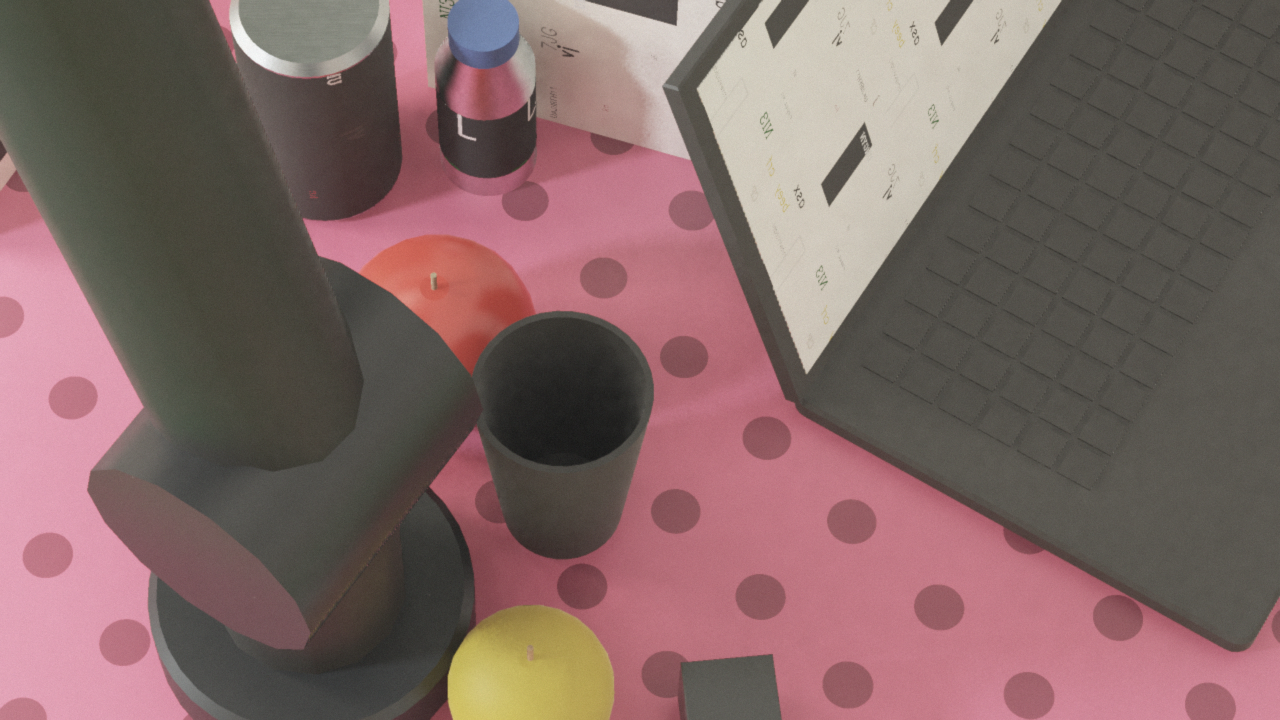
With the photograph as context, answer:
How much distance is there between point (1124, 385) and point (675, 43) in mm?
241

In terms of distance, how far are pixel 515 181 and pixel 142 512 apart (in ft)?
1.05

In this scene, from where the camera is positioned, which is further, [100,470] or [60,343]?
[60,343]

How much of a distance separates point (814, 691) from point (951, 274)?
0.660ft

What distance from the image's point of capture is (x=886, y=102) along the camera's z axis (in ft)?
4.28

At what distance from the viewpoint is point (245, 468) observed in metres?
1.08

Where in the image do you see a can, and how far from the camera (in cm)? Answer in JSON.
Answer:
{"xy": [324, 97], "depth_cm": 127.8}

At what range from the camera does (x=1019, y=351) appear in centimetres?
133.1

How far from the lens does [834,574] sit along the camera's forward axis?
50.86 inches

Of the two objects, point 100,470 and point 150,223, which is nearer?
point 150,223

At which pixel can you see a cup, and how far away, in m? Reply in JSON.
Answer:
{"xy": [563, 418], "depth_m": 1.290}

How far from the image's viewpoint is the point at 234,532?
1074 millimetres

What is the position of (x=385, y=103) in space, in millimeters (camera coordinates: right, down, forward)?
(-108, -109, 1314)

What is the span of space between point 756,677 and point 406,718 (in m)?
0.14

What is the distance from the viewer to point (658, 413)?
132.6 cm

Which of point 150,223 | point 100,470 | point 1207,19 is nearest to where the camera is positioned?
point 150,223

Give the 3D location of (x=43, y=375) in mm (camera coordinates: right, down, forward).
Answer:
(-256, 7, 1329)

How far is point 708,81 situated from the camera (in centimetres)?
118.6

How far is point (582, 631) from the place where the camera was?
4.008ft
